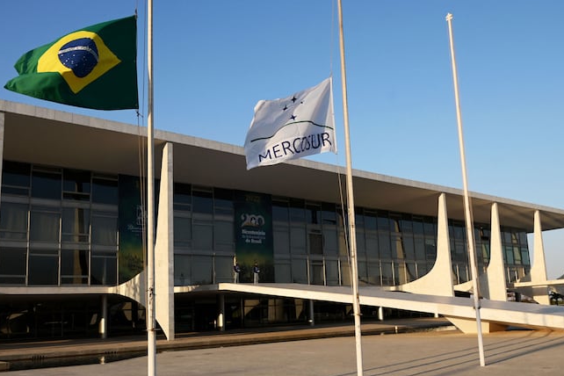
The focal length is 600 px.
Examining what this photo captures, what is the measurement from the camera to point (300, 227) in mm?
41346

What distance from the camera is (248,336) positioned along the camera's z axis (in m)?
30.7

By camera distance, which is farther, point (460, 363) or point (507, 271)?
point (507, 271)

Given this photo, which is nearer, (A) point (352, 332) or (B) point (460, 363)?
(B) point (460, 363)

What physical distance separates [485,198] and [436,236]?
715cm

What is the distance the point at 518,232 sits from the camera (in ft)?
198

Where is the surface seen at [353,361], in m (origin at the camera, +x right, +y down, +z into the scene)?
(2.01, 4.89, 16.94)

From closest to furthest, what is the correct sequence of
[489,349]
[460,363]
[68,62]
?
[68,62]
[460,363]
[489,349]

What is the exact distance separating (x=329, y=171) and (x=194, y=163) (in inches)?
328

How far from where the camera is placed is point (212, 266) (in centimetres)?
3574

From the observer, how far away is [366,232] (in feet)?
150

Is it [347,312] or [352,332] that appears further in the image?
[347,312]

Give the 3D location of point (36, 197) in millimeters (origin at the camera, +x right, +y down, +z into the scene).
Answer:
(-12479, 469, 29962)

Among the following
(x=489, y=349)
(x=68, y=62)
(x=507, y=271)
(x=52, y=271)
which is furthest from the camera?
(x=507, y=271)

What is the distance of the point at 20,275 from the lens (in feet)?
94.3

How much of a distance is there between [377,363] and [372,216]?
100 ft

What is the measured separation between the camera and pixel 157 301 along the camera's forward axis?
28.1 m

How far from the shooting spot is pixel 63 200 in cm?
3085

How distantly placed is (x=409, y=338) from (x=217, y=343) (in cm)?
837

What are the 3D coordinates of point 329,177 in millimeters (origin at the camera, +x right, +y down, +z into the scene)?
(2919, -670, 36775)

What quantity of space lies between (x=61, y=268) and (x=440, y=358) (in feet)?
67.4

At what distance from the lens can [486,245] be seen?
184 feet

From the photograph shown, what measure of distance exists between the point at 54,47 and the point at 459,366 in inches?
459
